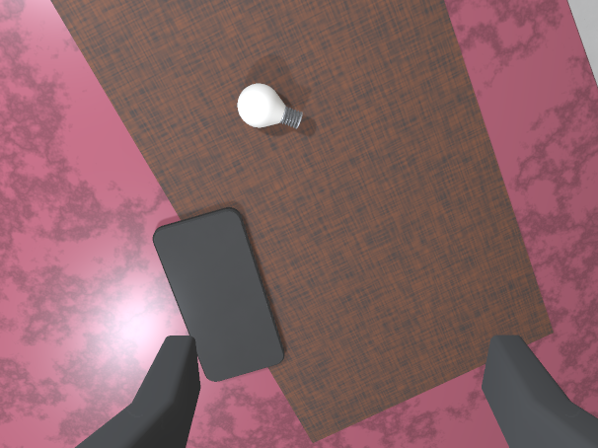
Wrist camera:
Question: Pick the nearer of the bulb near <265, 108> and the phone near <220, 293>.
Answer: The bulb

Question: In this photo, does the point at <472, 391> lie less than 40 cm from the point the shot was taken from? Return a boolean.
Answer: False

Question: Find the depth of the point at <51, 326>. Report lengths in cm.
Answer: 42.9 cm

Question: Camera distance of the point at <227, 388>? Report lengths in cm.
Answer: 46.8 cm

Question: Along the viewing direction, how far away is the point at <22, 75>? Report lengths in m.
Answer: 0.363 m

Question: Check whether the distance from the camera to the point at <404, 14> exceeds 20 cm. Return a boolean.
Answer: True

